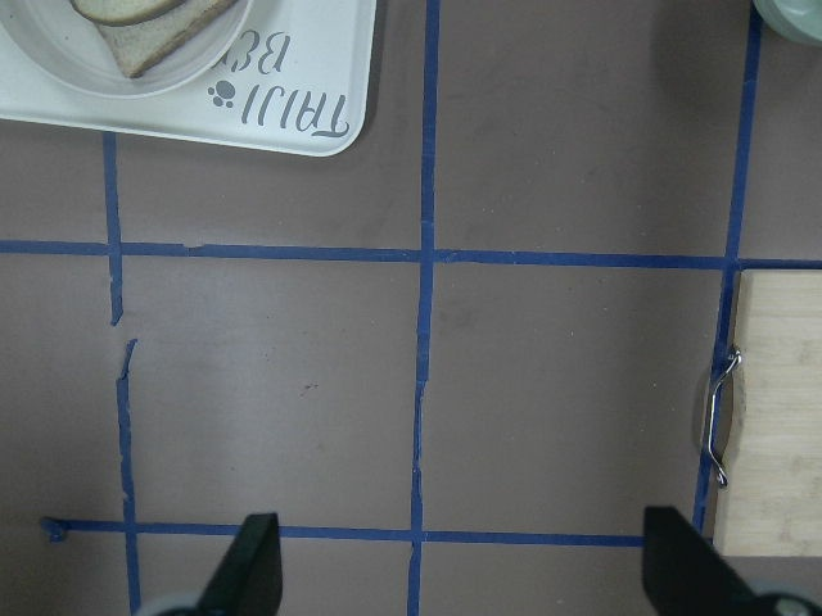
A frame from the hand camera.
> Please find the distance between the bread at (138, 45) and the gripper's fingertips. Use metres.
0.429
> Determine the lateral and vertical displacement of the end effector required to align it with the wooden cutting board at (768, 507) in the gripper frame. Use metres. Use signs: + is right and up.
(0.275, -0.139)
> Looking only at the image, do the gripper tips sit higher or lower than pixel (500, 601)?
higher
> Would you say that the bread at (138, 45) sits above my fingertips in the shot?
yes
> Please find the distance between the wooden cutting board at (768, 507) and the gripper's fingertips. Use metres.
0.437
